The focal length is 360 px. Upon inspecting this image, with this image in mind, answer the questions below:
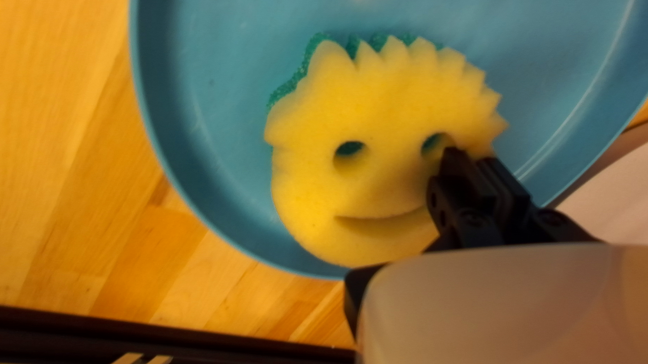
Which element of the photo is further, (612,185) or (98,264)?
(612,185)

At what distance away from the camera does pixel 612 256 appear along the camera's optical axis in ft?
0.25

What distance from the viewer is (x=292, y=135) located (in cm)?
13.0

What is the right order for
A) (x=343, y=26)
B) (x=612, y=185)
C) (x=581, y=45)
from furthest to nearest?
(x=612, y=185)
(x=581, y=45)
(x=343, y=26)

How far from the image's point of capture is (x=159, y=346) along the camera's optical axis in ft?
0.74

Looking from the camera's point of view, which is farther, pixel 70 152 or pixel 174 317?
pixel 174 317

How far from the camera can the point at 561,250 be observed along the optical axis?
0.256 feet

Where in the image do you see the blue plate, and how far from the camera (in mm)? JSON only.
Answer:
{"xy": [210, 101], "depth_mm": 153}

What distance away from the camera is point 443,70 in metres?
0.13

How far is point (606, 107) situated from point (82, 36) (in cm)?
26.1

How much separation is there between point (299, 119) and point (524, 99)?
0.468 ft

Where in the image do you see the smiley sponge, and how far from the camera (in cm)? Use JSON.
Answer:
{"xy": [381, 111], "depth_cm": 13.2}

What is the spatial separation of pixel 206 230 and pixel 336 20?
128 millimetres

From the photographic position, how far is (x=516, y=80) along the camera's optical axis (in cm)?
18.9

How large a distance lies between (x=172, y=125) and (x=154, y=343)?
0.521 feet

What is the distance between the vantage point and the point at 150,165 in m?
0.17

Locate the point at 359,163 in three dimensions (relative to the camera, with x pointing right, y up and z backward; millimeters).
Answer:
(16, 7, -148)

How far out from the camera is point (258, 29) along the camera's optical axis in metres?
0.14

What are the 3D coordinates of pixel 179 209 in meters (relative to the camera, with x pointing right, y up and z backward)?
(-0.073, -0.015, -0.186)
